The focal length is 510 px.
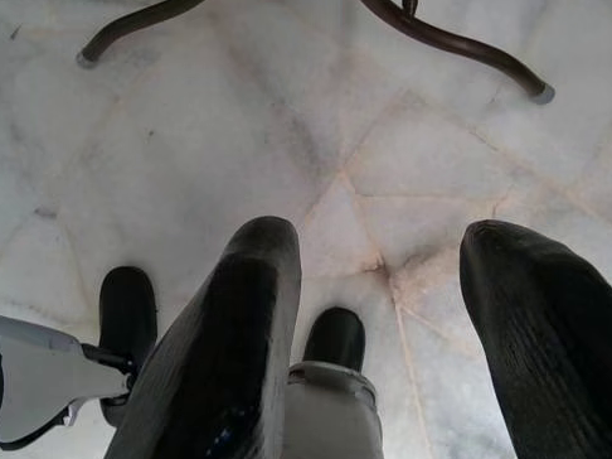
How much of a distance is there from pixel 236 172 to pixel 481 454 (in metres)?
0.468

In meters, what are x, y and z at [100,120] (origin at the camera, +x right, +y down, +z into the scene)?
(-0.288, -0.153, 0.704)

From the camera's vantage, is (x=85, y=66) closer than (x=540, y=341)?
No

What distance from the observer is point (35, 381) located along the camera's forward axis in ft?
1.351

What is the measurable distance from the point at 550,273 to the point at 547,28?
0.734 m

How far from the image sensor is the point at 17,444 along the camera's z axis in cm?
40.8

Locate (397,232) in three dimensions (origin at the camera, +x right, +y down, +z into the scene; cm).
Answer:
(12.0, 0.3, 66.2)

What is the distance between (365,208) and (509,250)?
588mm

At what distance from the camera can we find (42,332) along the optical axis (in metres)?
0.424

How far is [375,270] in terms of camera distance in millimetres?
658

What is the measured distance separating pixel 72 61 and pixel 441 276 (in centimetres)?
59.6

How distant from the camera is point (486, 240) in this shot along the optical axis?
0.298 feet

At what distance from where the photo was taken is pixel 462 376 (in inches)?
25.17

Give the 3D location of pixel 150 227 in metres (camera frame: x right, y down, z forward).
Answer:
(-0.208, -0.003, 0.683)

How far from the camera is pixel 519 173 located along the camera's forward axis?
2.174 ft

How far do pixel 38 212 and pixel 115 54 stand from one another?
24.6 cm

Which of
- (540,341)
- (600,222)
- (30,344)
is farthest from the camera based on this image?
(600,222)

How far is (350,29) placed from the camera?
0.692 metres

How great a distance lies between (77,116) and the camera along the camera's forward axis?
707 mm

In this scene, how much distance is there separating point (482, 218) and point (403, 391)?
9.47 inches

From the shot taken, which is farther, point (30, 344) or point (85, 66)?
point (85, 66)

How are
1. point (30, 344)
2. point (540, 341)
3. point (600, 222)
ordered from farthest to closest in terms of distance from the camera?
1. point (600, 222)
2. point (30, 344)
3. point (540, 341)
